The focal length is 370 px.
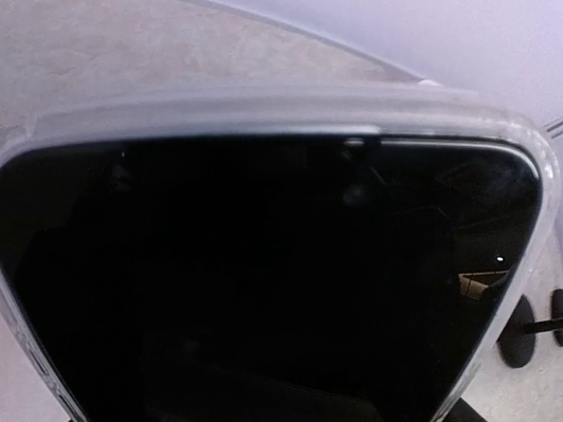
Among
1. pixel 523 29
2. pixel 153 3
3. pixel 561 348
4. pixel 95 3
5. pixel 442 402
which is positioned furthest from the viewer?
pixel 561 348

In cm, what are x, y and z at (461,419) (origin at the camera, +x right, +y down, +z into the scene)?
(3.9, 4.4, 6.4)

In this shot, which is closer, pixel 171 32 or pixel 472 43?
pixel 171 32

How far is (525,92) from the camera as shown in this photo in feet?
1.97

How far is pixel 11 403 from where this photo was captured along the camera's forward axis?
7.03 inches

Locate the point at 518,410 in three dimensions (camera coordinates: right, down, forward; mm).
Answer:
(353, 293, 421)

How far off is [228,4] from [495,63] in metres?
0.44

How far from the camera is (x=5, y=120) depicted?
0.767 ft

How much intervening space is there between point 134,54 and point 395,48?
0.37 meters

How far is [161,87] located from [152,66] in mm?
25

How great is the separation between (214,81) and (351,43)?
0.25 m

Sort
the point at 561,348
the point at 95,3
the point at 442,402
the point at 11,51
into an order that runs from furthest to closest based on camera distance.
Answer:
the point at 561,348 → the point at 95,3 → the point at 11,51 → the point at 442,402

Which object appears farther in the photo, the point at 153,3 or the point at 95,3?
the point at 153,3

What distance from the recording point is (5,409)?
0.17 m

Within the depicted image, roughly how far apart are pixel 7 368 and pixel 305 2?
48.4 centimetres

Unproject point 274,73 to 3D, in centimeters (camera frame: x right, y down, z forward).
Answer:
(-0.7, -14.7, 38.3)

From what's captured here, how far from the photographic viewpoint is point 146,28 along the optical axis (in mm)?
325

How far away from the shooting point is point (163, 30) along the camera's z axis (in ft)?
1.09

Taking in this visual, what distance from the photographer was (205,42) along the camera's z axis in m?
0.35

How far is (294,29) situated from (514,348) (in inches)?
20.85

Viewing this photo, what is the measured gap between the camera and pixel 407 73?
0.54m

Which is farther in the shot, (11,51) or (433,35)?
(433,35)

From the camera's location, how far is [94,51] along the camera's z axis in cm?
29.0
